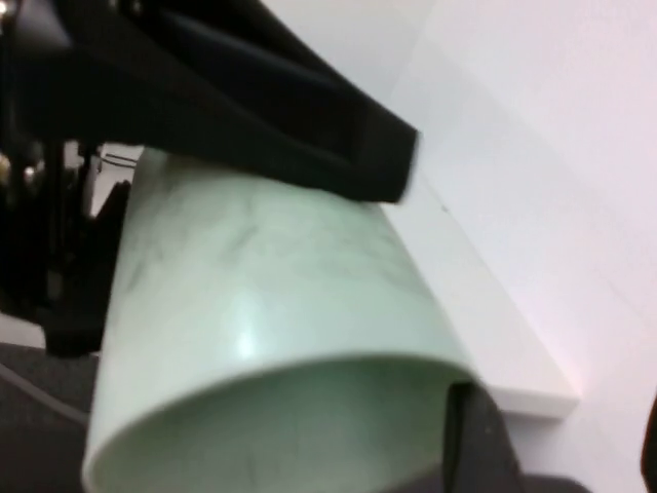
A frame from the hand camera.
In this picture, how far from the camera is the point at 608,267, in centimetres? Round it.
about 61 cm
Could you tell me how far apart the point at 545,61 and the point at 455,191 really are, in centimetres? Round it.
about 19 cm
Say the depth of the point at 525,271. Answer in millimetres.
about 701 mm
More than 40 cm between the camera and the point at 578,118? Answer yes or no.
yes
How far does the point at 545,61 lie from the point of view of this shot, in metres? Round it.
about 0.70 m
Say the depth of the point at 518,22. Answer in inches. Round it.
about 29 in
